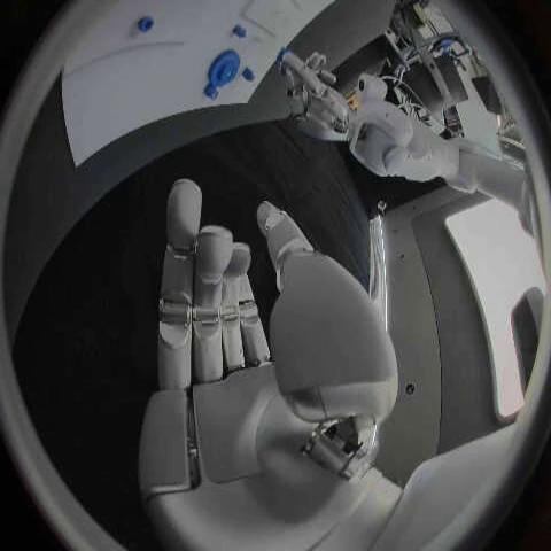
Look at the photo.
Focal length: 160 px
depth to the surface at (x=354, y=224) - 1.61 m.
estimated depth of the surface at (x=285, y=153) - 1.01 m.
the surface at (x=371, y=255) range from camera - 1.80 m.
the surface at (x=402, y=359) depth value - 1.00 m.
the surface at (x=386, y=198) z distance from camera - 2.14 m.
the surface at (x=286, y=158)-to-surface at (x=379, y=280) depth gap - 0.52 m.
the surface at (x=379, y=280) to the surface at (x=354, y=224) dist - 0.60 m.
